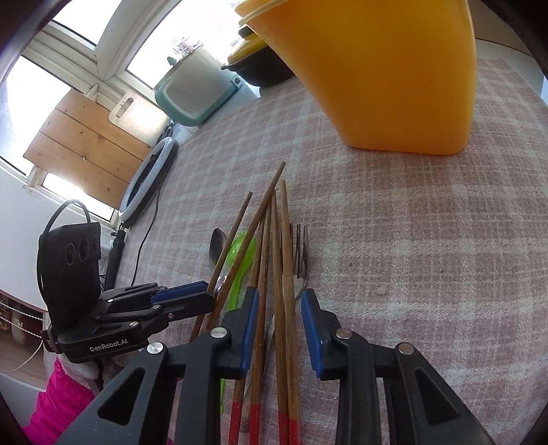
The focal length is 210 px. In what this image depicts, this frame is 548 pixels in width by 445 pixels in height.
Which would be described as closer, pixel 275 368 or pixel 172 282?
pixel 275 368

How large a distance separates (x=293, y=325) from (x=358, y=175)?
0.396 ft

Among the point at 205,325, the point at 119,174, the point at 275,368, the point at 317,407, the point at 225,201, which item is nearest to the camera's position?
the point at 317,407

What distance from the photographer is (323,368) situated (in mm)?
64

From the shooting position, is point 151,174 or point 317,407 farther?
point 151,174

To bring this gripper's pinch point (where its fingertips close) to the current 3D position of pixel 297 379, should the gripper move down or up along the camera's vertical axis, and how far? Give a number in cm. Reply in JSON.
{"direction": "down", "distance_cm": 5.5}

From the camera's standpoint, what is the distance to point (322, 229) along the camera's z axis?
15.3 cm

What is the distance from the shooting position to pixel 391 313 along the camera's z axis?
0.346 ft

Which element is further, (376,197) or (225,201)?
(225,201)

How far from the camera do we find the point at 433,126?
93 millimetres

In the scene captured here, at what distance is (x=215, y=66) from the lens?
333mm

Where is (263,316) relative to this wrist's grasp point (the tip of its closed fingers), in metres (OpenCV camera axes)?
(-0.010, 0.021, 0.019)

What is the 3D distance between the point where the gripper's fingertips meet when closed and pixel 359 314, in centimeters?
5.3

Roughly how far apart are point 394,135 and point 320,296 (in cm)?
12.6

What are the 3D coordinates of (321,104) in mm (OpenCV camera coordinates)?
(33, -99, 130)

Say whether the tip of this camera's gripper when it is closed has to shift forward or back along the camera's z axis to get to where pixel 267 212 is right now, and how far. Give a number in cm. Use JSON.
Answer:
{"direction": "forward", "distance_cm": 4.5}

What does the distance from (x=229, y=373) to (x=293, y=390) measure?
7.1 cm

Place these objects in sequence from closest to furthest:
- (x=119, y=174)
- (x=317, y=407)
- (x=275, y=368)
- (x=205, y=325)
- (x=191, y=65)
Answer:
1. (x=317, y=407)
2. (x=275, y=368)
3. (x=205, y=325)
4. (x=191, y=65)
5. (x=119, y=174)

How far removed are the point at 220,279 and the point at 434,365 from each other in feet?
0.593

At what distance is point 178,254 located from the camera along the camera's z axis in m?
0.255

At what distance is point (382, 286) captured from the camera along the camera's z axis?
115 mm

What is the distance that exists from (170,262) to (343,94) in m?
0.271

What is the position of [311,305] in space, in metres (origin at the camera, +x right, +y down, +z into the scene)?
(0.018, 0.033, 0.098)

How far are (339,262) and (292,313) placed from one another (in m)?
0.046

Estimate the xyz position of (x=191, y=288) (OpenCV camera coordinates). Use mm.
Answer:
(-70, 42, 163)

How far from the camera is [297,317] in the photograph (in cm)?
13.9

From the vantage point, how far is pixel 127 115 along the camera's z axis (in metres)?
0.485
